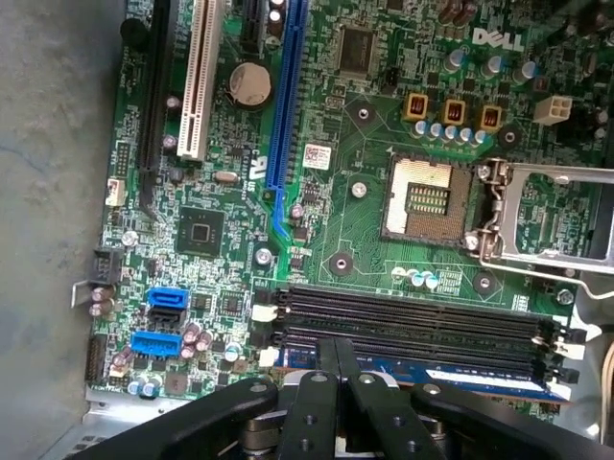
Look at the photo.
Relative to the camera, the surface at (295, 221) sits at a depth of 7.5 inches.
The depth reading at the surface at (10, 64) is 4.8 inches.
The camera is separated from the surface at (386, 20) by 7.3 inches.
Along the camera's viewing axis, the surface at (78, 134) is 6.4 inches out.
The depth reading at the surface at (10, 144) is 5.0 inches.
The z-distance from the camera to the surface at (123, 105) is 7.2 inches.
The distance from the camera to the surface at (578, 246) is 7.7 inches.
